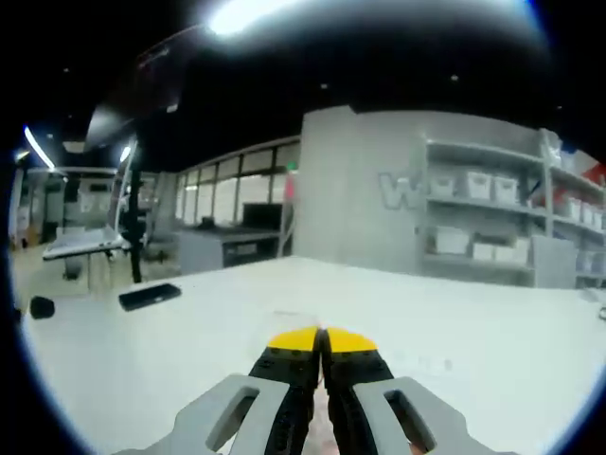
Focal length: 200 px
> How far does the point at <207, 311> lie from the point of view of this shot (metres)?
About 0.356 metres from the camera.
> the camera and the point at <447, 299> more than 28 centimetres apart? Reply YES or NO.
YES.
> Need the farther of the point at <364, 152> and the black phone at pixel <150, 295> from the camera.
The point at <364, 152> is the more distant one.
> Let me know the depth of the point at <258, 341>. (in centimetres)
Depth: 28.8 centimetres.
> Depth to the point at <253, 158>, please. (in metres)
I'd estimate 3.934 metres.
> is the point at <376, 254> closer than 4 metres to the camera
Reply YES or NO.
YES.
